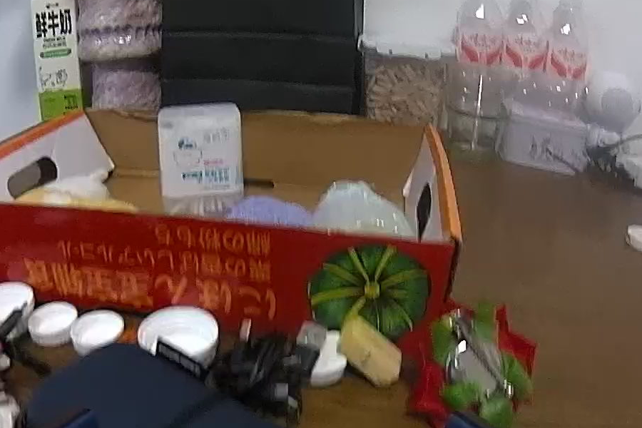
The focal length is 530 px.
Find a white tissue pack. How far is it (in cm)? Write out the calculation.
Pixel: (200, 158)
Edge pixels: (159, 162), (242, 158)
Size in the image = √((242 - 159)² + (162 - 158)²) = 83 px
Real size ≈ 6.5 cm
Distance from the camera = focal length × real size / size in the image = 530 × 6.5 / 83 = 41.5 cm
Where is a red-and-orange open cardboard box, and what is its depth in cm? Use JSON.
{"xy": [202, 265], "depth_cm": 27.1}
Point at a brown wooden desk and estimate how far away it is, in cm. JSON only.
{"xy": [594, 344], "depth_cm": 28.8}
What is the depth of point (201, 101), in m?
0.671
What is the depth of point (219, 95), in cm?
66.2
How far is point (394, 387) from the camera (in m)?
0.259
